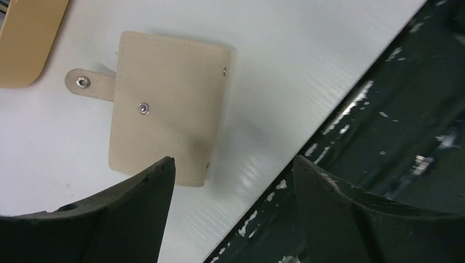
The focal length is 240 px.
Prompt: How far to go forward till I'm level with the beige card holder at (165, 91)? Roughly is fine.
Response: 5 cm

Prompt: is the beige card holder at (165, 91) left of the jaws
Response: yep

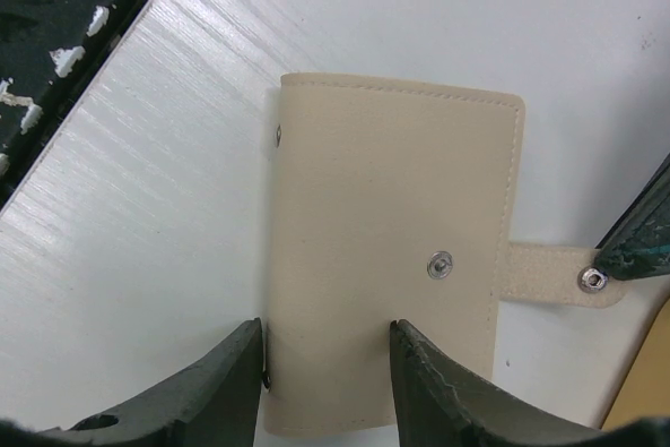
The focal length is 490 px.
Prompt: How far to go forward till I'm level with the beige card holder at (397, 155)? Roughly is fine.
Response: 3 cm

Prompt: is the beige card holder at (397, 155) left of the jaws
Response: nope

